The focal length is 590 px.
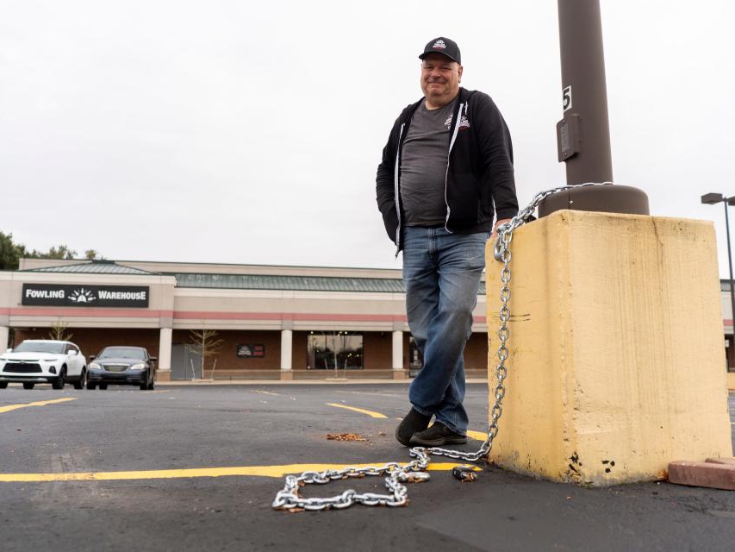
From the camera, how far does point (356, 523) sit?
1.76 meters

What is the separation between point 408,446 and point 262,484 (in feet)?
3.78

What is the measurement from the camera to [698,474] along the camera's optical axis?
7.28 feet

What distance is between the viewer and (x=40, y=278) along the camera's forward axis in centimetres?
3296

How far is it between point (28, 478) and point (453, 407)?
82.6 inches

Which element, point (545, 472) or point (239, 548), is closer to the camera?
point (239, 548)

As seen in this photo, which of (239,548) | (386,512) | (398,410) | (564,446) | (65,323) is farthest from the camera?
(65,323)

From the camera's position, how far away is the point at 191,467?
262 cm

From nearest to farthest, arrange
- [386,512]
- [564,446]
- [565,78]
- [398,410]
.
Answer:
[386,512] < [564,446] < [565,78] < [398,410]

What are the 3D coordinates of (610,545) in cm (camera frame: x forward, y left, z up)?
(157, -65, -73)

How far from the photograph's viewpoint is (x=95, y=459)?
2.80 meters

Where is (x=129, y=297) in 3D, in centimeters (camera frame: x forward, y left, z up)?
(3350, 1351, -125)

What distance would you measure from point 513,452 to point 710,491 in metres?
0.76

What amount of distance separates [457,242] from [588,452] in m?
1.36

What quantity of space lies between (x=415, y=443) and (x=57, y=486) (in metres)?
1.74

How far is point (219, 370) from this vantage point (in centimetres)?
3692

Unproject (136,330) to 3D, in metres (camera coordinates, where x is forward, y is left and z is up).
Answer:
(35.85, 14.04, -3.33)

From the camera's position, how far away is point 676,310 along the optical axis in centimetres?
245

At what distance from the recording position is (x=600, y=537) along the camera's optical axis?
1.63m

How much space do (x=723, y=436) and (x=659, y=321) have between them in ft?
1.93

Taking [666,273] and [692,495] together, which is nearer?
[692,495]

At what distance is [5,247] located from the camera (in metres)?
50.9

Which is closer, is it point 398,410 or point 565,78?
point 565,78
